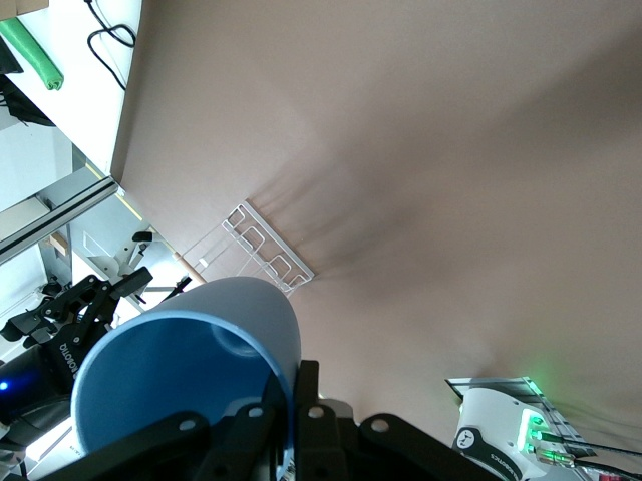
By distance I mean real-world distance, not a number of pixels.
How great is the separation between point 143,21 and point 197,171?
30.8 centimetres

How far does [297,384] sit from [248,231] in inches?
31.54

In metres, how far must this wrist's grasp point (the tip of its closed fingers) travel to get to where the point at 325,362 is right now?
1.044

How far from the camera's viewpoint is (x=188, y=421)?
0.110 metres

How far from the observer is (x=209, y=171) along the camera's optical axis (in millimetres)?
848

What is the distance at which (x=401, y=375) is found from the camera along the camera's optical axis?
96.3 centimetres

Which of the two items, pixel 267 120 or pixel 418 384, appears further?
pixel 418 384

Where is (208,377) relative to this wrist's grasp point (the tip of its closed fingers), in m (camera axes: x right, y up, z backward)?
(-0.051, -0.012, -0.042)

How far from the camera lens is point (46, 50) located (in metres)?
0.880

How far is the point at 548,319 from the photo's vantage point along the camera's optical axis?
1.974ft

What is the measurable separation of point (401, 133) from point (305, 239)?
1.150 ft

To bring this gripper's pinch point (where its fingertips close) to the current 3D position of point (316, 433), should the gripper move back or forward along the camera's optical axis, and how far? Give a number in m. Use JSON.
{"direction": "back", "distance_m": 0.058}

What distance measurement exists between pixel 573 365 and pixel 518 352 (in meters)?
0.084

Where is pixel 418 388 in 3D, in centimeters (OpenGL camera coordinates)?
(23.6, -36.3, -96.0)

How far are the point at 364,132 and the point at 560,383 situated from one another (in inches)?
21.84

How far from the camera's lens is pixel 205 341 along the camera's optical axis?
219 mm

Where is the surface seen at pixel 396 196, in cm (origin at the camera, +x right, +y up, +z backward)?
(11.5, 7.1, -61.1)

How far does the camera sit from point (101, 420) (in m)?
0.144

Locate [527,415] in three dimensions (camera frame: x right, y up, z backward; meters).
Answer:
(0.382, -0.326, -0.722)

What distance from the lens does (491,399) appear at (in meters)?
0.756

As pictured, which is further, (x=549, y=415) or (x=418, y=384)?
(x=418, y=384)

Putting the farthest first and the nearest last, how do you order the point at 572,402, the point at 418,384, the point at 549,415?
1. the point at 418,384
2. the point at 549,415
3. the point at 572,402

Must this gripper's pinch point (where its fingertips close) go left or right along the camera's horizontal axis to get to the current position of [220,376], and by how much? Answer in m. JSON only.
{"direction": "left", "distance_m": 0.046}

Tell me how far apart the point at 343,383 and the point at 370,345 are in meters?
0.304

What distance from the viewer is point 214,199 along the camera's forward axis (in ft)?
2.982

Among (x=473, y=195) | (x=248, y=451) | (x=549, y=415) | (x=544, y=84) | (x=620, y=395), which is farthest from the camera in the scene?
(x=549, y=415)
